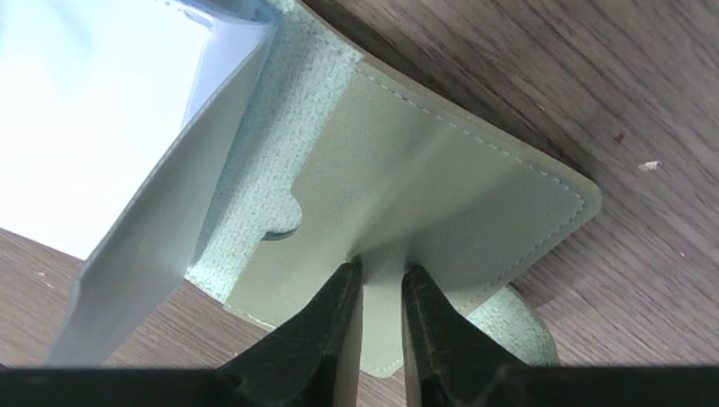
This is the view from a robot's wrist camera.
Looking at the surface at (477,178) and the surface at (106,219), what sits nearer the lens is the surface at (477,178).
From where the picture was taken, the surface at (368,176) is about 5.1 inches away.
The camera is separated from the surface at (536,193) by 4.7 inches.
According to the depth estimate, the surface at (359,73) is 4.4 inches from the camera.
